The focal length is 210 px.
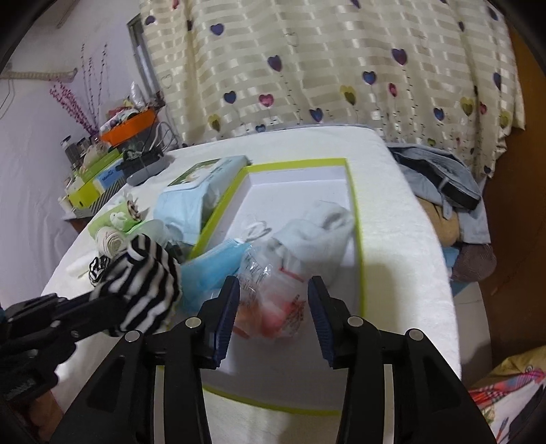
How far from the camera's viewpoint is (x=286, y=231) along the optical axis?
16.1 cm

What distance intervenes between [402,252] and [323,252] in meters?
0.094

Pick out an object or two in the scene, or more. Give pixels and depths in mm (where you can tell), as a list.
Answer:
- light blue cloth (212, 266)
- pale sock (321, 232): 156 mm
- box (355, 212): 190 mm

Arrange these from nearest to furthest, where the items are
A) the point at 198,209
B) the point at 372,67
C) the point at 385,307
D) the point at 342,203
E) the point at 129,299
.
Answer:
1. the point at 129,299
2. the point at 385,307
3. the point at 198,209
4. the point at 342,203
5. the point at 372,67

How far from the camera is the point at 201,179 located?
0.237 m

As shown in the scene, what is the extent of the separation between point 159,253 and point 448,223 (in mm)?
604

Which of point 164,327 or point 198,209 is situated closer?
point 164,327

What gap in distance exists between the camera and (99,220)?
0.974ft

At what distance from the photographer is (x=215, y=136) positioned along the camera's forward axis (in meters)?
0.699

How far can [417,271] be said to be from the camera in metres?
0.156

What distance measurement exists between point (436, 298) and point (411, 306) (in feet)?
0.090

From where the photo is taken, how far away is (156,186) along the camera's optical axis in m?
0.454

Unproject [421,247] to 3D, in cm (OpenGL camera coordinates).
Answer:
(15.0, -1.9, -17.2)

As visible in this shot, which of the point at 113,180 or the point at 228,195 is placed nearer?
the point at 228,195

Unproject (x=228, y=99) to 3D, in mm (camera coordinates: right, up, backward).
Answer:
(-147, 441, -610)

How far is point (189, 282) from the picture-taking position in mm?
154

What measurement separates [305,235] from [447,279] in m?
0.146

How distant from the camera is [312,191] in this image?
0.278m
